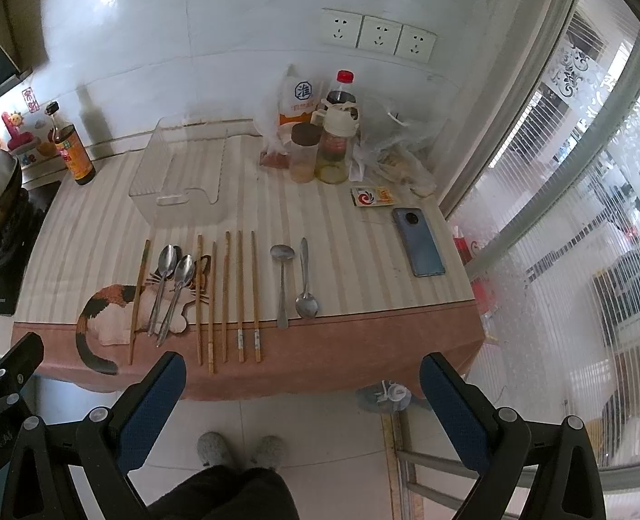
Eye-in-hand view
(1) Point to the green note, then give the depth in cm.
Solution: Not in frame
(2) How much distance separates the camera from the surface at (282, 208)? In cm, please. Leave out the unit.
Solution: 54.6
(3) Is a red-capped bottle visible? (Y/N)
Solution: Y
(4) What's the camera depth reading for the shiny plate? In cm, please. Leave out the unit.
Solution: No shiny plate in this image
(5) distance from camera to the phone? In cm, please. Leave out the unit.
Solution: 54.8
